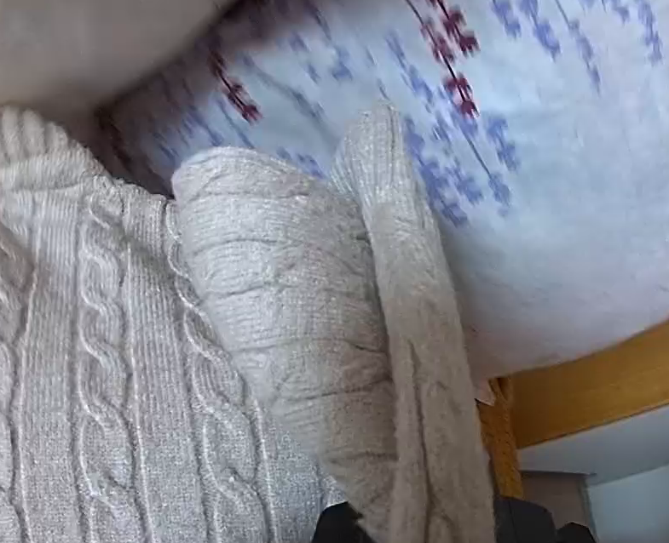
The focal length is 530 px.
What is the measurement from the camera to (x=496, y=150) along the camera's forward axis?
0.678 feet

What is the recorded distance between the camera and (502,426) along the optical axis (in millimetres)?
592

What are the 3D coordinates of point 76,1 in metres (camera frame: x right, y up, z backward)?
(-0.079, 0.080, -0.126)

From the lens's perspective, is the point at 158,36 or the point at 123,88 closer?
the point at 158,36

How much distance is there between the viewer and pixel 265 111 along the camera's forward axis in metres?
0.20

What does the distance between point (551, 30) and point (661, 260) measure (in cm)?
17.3

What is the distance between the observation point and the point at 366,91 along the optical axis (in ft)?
0.63

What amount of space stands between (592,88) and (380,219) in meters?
0.13

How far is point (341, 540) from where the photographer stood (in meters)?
0.08

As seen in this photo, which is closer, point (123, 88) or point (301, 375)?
point (301, 375)

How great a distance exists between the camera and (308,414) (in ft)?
0.35

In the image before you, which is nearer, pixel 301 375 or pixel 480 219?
pixel 301 375

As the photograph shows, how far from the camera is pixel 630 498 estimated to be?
115.37 inches

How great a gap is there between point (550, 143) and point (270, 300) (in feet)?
0.49

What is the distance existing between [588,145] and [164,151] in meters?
0.18

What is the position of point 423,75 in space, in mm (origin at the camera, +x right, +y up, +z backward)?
(31, 76, -189)

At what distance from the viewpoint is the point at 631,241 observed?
0.827ft
